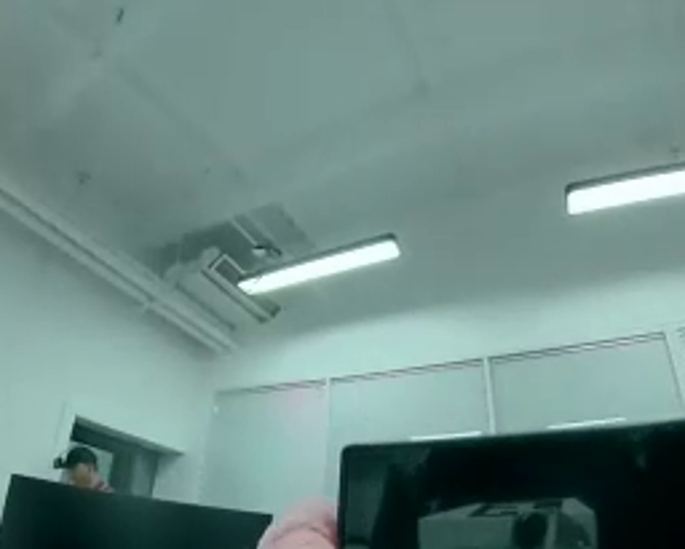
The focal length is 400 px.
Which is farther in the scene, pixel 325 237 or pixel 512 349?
pixel 325 237

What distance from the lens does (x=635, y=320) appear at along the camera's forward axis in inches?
92.01

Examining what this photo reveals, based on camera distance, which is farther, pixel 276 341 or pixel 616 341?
pixel 276 341

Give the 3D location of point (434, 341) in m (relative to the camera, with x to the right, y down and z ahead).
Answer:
(0.664, 0.462, 2.854)

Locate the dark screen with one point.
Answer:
(606, 494)

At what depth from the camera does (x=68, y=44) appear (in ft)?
6.28

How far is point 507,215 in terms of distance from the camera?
3.15m

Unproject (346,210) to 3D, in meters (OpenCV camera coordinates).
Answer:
(0.036, -0.537, 3.433)

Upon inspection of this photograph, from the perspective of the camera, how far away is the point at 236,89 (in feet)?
8.07

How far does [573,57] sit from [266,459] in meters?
3.43

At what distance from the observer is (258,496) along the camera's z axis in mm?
2676

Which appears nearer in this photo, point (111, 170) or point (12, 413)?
point (12, 413)

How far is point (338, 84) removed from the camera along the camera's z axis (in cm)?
248.6

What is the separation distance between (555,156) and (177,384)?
3571 mm

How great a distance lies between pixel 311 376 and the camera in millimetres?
3125

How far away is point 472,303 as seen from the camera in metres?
2.89

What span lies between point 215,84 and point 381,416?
7.968ft

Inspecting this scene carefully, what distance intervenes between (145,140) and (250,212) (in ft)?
3.52
